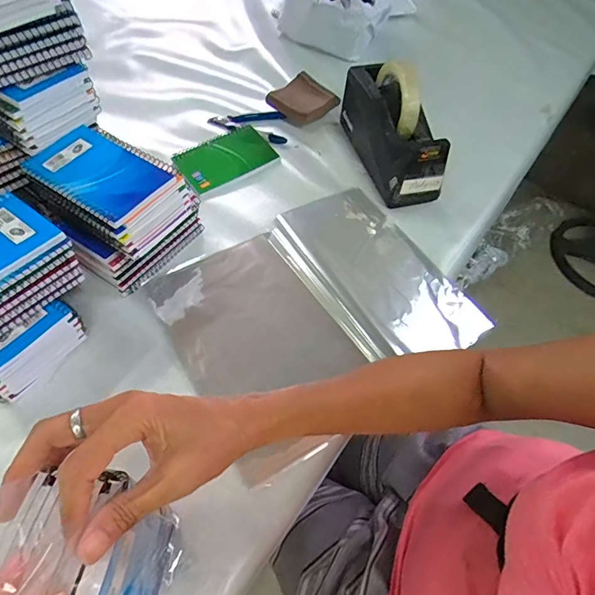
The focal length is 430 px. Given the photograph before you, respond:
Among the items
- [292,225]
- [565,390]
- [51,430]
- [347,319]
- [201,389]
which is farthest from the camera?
[292,225]

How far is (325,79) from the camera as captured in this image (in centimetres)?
83.3

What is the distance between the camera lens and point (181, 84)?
729 millimetres

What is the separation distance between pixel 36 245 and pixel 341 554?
44.4cm

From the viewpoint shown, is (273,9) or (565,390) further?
(273,9)

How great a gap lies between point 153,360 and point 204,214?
22.2 centimetres

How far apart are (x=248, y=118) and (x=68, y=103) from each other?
312 millimetres

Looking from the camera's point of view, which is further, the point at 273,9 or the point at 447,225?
the point at 273,9

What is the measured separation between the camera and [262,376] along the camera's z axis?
44.7cm

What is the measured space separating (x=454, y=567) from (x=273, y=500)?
167 mm

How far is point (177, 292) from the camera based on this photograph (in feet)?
1.606

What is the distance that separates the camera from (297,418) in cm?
29.4

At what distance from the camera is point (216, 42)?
2.802ft

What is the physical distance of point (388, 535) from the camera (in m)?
0.479

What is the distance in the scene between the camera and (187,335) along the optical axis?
0.457 metres

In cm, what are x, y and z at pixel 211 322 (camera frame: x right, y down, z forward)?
(-9.4, 2.7, 47.3)

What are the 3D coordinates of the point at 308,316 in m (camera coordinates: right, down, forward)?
(0.012, 0.021, 0.487)

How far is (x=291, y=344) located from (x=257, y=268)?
4.20 inches

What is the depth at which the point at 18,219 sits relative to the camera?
1.262 feet

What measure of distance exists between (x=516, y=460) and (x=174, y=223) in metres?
0.437

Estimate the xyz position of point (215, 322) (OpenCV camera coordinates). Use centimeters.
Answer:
(-9.0, 2.7, 47.4)

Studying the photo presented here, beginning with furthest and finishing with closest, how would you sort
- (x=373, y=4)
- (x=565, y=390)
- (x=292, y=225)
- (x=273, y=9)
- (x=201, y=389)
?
(x=273, y=9) → (x=373, y=4) → (x=292, y=225) → (x=201, y=389) → (x=565, y=390)

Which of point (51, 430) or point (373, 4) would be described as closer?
point (51, 430)
